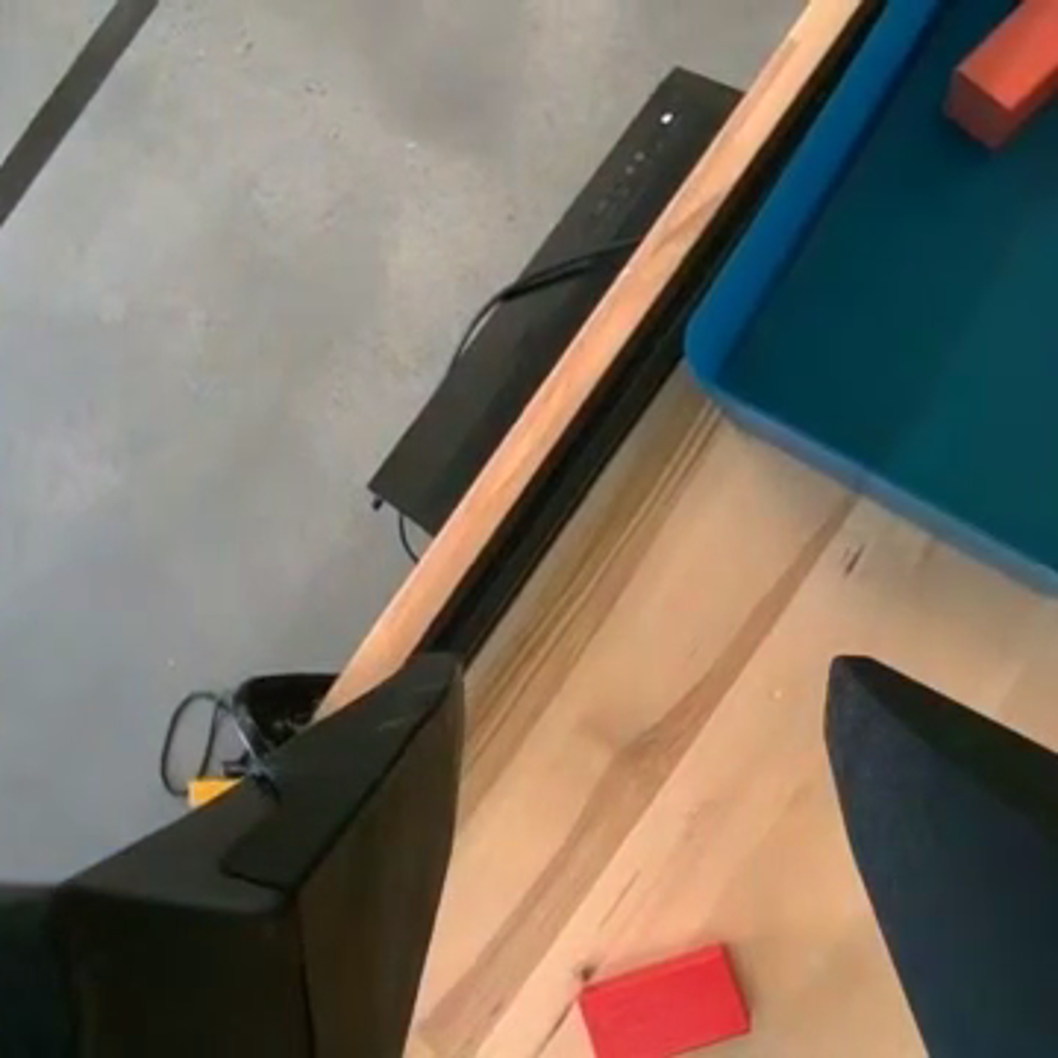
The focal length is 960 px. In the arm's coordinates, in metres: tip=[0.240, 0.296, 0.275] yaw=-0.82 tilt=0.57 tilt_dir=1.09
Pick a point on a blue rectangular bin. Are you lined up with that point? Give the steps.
Blue rectangular bin: at (1012, 442)
Spot straight below the gripper: (757, 712)
Offset right in the image ~ 0.105 m
Offset up in the image ~ 0.105 m
Image right, in the arm's axes = (cos(yaw), sin(yaw)) = (cos(-0.82), sin(-0.82)) = (0.682, -0.731)
Image up, in the arm's axes = (-sin(yaw), cos(yaw)) = (0.731, 0.682)
Move = offset right * image right + offset up * image up = 0.105 * (0.682, -0.731) + 0.105 * (0.731, 0.682) = (0.148, -0.005) m
Target = tip + move = (0.240, 0.296) + (0.148, -0.005) = (0.388, 0.291) m
Length of the move = sqrt(0.148**2 + (-0.005)**2) = 0.148 m
Lined up (within 0.02 m)? 0.148 >= 0.02, so no
